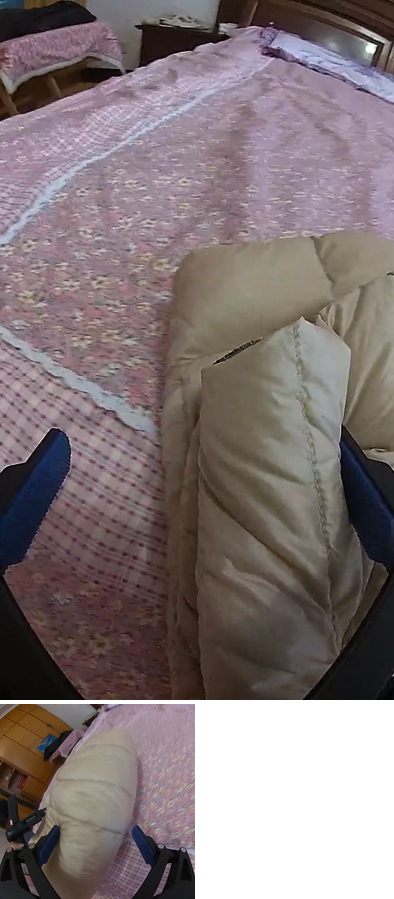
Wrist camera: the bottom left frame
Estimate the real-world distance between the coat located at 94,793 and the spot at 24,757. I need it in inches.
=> Approximately 75.5 in
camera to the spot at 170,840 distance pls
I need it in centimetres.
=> Approximately 7.3 cm
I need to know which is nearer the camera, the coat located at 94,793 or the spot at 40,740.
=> The coat located at 94,793
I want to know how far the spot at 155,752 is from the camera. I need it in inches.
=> Approximately 5.5 in
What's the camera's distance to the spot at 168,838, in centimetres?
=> Approximately 7.6 cm
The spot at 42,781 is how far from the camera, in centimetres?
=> Approximately 153.3 cm
